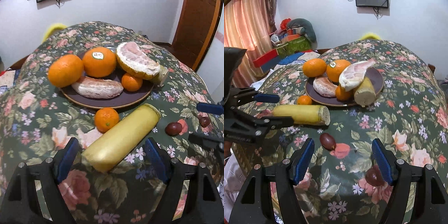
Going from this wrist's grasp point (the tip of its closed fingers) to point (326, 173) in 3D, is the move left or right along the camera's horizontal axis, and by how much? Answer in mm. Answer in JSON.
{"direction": "left", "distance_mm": 23}

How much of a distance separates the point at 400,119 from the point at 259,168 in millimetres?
207

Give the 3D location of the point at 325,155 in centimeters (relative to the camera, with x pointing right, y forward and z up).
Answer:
(-1.6, 14.1, -6.1)

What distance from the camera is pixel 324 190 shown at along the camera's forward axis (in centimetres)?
10.4

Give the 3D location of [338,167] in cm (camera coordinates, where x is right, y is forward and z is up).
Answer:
(0.2, 12.7, -7.2)

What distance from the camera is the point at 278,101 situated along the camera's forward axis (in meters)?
0.206

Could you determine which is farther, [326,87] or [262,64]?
[262,64]

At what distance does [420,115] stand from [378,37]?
4.494 ft

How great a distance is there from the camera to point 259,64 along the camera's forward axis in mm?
793

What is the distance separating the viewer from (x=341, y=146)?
0.149 m

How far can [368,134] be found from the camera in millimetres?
155

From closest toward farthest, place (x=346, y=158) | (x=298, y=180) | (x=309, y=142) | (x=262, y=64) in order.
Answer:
(x=298, y=180), (x=309, y=142), (x=346, y=158), (x=262, y=64)

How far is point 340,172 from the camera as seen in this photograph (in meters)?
0.121

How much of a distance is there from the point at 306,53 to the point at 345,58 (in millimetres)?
690

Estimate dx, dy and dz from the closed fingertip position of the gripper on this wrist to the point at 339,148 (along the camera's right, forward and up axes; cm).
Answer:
(-0.5, 1.9, -1.3)

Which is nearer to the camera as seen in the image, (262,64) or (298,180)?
(298,180)

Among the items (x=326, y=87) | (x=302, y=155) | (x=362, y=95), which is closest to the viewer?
(x=302, y=155)

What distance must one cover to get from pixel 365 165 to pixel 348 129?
0.064 meters

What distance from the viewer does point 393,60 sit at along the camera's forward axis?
1.347 feet

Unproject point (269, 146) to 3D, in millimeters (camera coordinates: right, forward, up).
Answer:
(-119, 155, -59)

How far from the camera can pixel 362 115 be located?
180 mm

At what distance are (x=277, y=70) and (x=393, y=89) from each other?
507mm

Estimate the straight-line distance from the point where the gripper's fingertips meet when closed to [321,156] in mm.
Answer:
39

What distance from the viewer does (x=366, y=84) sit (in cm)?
16.4

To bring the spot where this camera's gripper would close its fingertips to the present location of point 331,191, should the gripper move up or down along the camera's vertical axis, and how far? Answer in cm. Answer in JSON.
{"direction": "down", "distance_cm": 5.7}

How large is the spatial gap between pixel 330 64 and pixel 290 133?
0.174 metres
